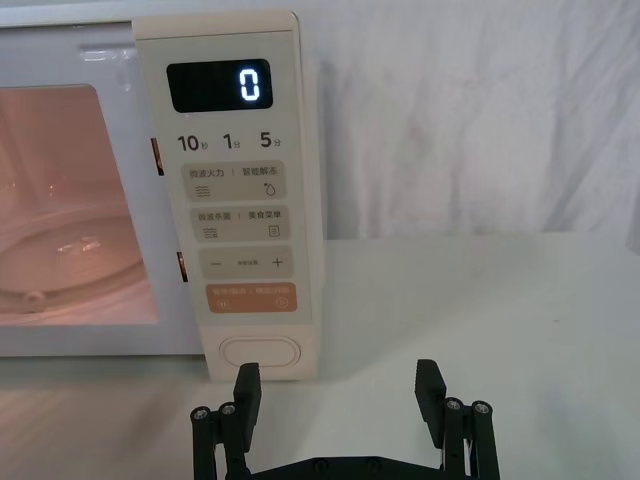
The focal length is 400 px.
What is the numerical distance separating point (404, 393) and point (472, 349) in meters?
0.080

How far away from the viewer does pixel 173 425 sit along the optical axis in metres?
0.274

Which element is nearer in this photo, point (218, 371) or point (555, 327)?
point (218, 371)

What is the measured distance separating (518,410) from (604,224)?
0.469 meters

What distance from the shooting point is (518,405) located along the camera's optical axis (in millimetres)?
279

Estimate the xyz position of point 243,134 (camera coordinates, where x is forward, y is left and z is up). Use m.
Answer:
(0.210, 0.040, 0.058)

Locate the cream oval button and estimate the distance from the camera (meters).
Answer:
(258, 352), 0.279 meters

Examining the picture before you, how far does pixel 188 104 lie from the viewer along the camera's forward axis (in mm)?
204

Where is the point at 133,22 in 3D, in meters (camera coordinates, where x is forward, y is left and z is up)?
(0.188, 0.090, 0.106)

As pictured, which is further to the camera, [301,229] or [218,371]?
[218,371]

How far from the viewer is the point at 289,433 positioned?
26.6 cm

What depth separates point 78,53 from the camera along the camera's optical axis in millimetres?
194

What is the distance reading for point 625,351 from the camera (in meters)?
0.322

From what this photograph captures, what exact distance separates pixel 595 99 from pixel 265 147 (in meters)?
0.524

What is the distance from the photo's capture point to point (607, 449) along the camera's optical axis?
0.247 metres

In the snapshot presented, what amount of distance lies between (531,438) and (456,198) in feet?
1.269

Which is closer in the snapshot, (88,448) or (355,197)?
(88,448)

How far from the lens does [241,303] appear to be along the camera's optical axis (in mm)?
259
